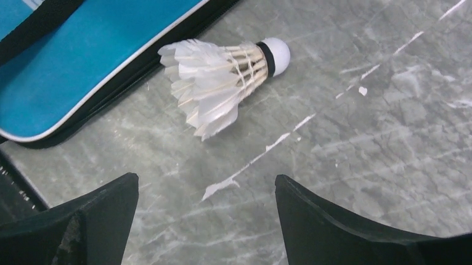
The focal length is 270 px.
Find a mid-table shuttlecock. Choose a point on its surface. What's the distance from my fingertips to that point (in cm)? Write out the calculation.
Where the fingertips would meet: pixel (205, 180), depth ≈ 14.9 cm
Mid-table shuttlecock: pixel (215, 73), depth ≈ 15.8 cm
Forward = object depth − fingertip depth = 15.8 − 14.9 = 0.9 cm
Right of the fingertips ≈ 0.6 cm
Down from the fingertips ≈ -6.2 cm
Total distance = √(forward² + right² + down²) = √(0.9² + 0.6² + (-6.2)²) = 6.3 cm
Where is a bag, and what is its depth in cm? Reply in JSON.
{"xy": [48, 55], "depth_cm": 19.4}
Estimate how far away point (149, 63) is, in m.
0.20
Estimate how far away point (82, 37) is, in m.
0.19
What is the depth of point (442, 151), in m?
0.21
